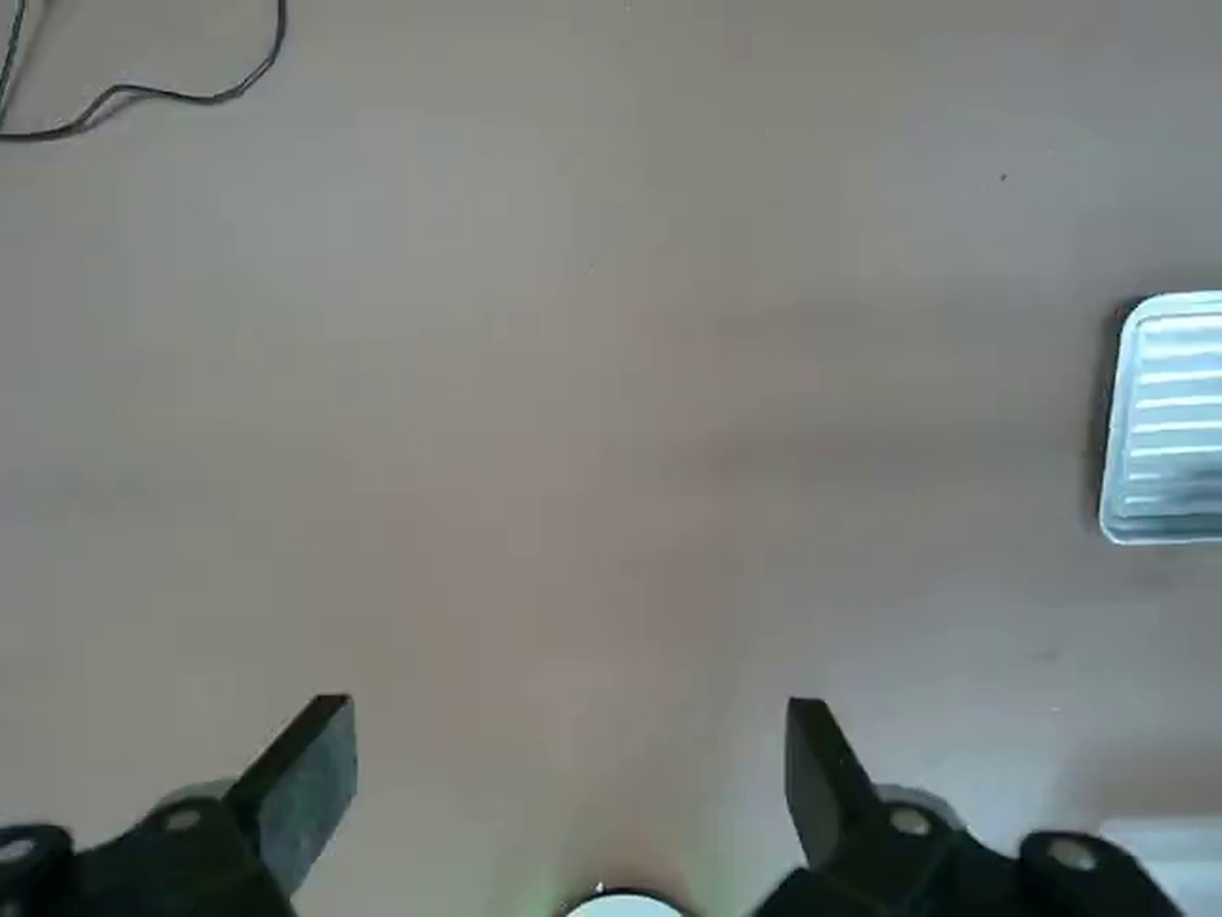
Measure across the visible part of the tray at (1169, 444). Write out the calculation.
Physical span ≈ 19.9 cm
Opposite edges: (1157, 295), (1157, 543)
Apparent span = 543 − 295 = 248 px
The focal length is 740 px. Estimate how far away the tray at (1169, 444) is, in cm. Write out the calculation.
Distance = focal length × physical span ÷ apparent span = 740 × 19.9 ÷ 248 = 59.4 cm
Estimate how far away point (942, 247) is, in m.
0.55
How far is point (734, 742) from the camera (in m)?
0.67
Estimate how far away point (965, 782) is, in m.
0.68
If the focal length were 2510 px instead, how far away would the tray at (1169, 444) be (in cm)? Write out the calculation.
Distance = focal length × physical span ÷ apparent span = 2510 × 19.9 ÷ 248 = 201.4 cm
